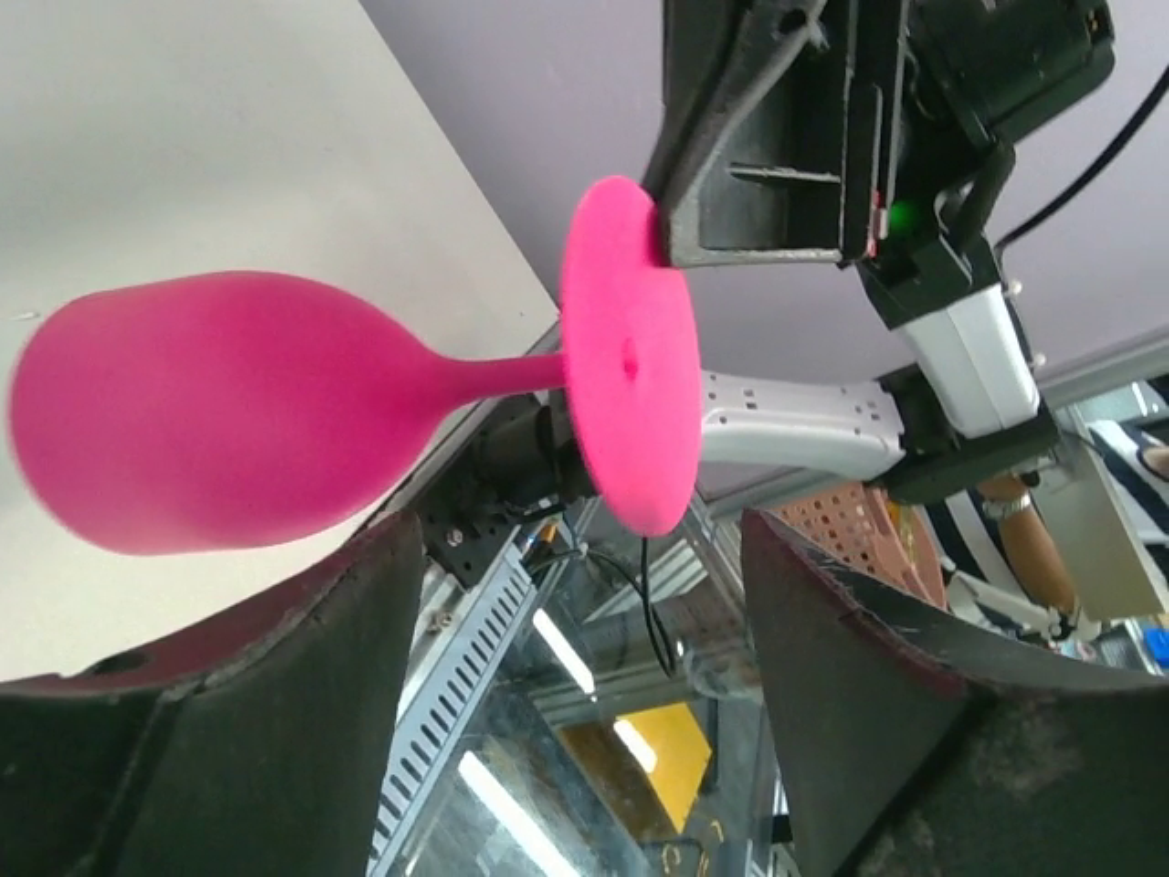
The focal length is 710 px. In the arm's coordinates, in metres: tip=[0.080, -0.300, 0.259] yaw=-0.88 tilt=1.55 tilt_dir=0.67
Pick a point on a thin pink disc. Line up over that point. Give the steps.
Thin pink disc: pixel (627, 315)
Going straight down, the gripper lands at: (579, 528)
Error right in the image ≈ -0.021 m (as if seen from straight overhead; perspective puts the point's pixel right of the landing spot)
Error up in the image ≈ 0.028 m
Image right, in the arm's axes = (cos(yaw), sin(yaw)) = (cos(-0.88), sin(-0.88)) = (0.637, -0.771)
Image up, in the arm's axes = (-sin(yaw), cos(yaw)) = (0.771, 0.637)
Move = error right × image right + error up × image up = -0.021 × (0.637, -0.771) + 0.028 × (0.771, 0.637) = (0.008, 0.034) m
Target = tip + move = (0.080, -0.300) + (0.008, 0.034) = (0.088, -0.266) m
Distance to move = √(0.008² + 0.034²) = 0.035 m
Lined up before the move (within 0.02 m)? 0.035 ≥ 0.02, so no
